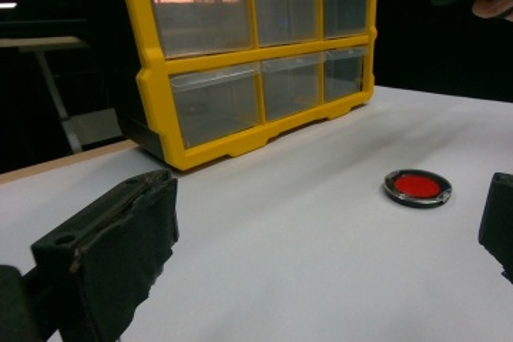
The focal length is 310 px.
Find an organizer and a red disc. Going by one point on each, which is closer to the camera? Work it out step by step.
Organizer: pixel (255, 66), depth ~ 37.4 cm
Red disc: pixel (419, 187), depth ~ 29.0 cm
Compare the depths: 29.0 < 37.4
Closer: red disc
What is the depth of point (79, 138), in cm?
149.5
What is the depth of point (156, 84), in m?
0.294
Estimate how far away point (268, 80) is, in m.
0.405
